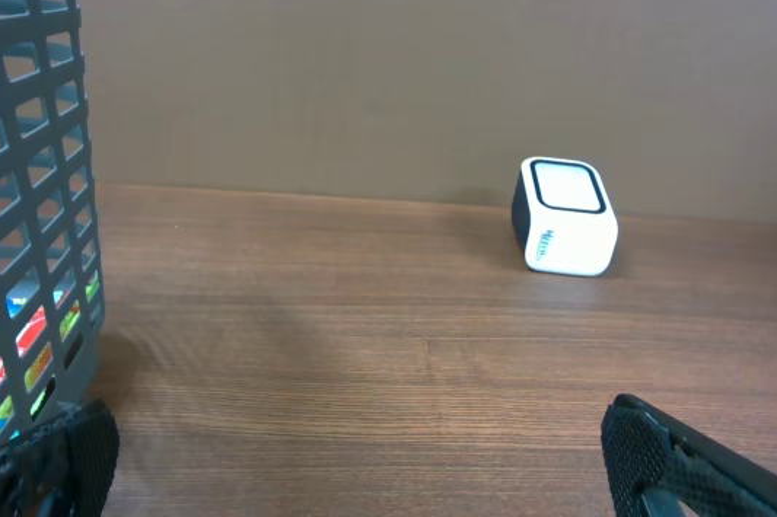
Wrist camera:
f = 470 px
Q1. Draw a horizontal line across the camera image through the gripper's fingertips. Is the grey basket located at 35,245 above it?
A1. Yes.

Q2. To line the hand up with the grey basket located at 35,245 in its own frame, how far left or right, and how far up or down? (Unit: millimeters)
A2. Shift 160 millimeters left and 24 millimeters down.

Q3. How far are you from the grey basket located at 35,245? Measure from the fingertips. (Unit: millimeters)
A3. I'd put it at 212 millimeters.

